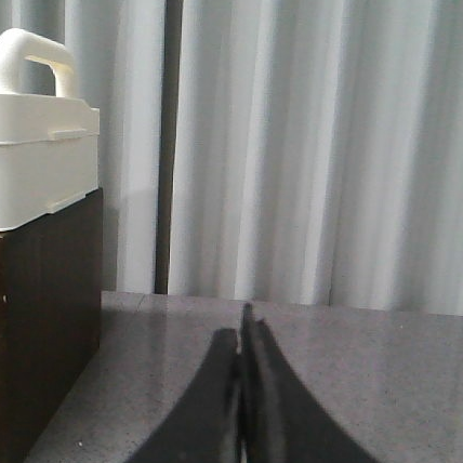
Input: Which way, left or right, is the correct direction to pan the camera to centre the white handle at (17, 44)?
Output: left
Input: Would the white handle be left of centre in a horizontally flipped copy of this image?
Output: no
